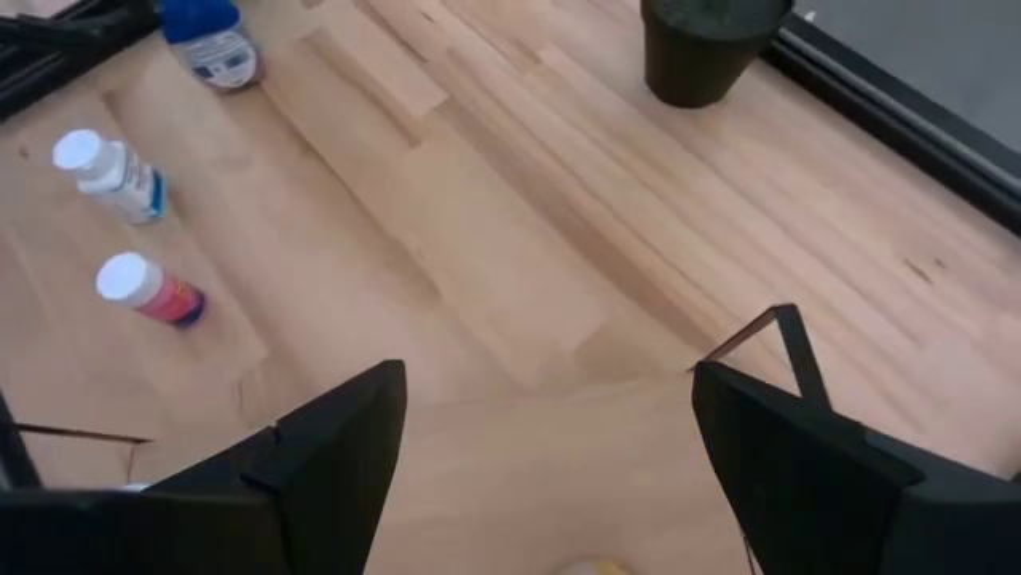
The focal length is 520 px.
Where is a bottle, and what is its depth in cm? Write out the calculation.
Pixel: (118, 181)
Edges: (97, 198), (128, 149)
Size in pixels = sqrt((128 - 97)^2 + (198 - 149)^2) = 58 px
True size: about 4.8 cm
Depth = focal length * true size / size in pixels = 520 * 4.8 / 58 = 43.0 cm
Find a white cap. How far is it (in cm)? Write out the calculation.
Pixel: (130, 278)
Edges: (104, 265), (153, 296)
Size in pixels = sqrt((153 - 104)^2 + (296 - 265)^2) = 58 px
True size: about 4.2 cm
Depth = focal length * true size / size in pixels = 520 * 4.2 / 58 = 37.7 cm
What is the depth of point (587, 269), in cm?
43.6
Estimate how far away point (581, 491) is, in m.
0.332
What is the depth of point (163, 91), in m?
0.543
